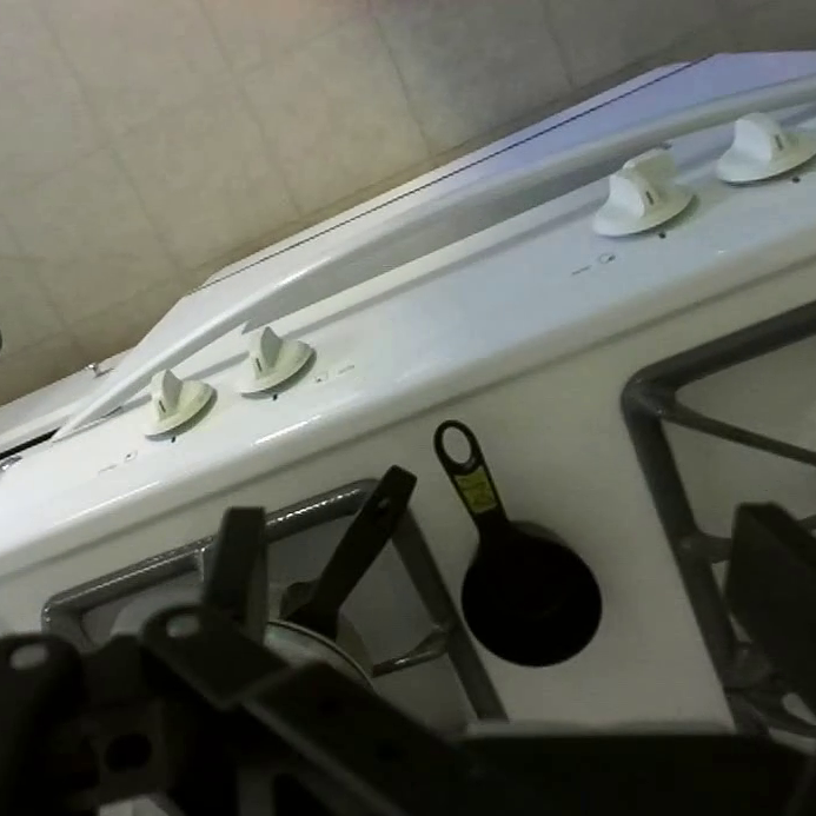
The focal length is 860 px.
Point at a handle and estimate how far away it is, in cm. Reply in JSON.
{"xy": [469, 472], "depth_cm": 47.7}
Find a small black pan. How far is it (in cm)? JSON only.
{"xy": [531, 596], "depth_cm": 50.3}
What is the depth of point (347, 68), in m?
1.29
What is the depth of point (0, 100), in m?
1.35
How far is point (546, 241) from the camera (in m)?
0.55
